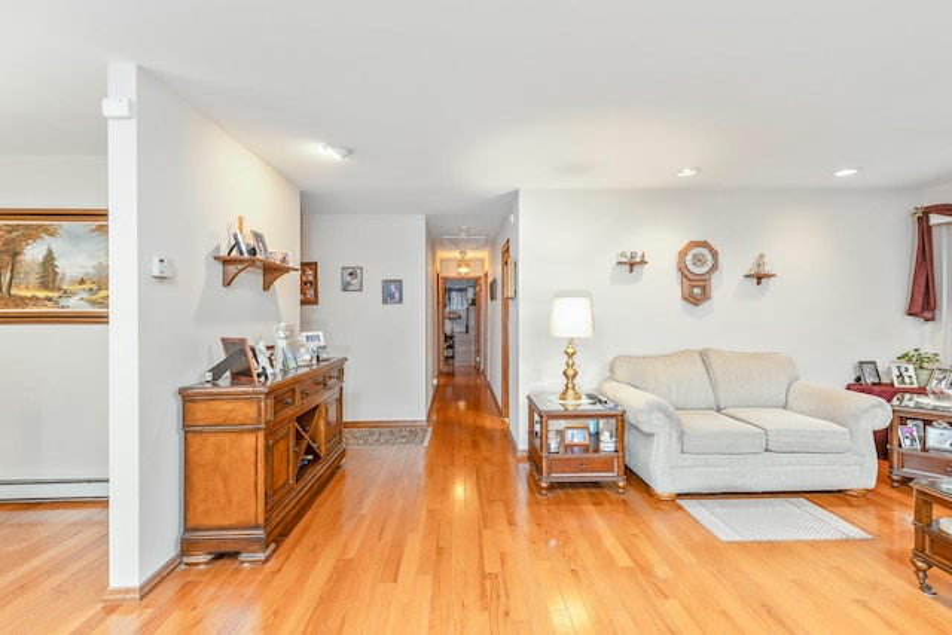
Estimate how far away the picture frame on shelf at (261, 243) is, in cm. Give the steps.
Opposite edges: (256, 230), (265, 259)
True size: about 19.8 cm
Size in pixels = sqrt((265 - 256)^2 + (259 - 230)^2) = 30 px
Focal length: about 460 px
Distance = focal length * true size / size in pixels = 460 * 19.8 / 30 = 303.6 cm
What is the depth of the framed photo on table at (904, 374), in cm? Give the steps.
Opposite edges: (890, 374), (916, 374)
True size: about 22.8 cm
Size in pixels = 916 - 890 = 26 px
Distance = focal length * true size / size in pixels = 460 * 22.8 / 26 = 403.4 cm
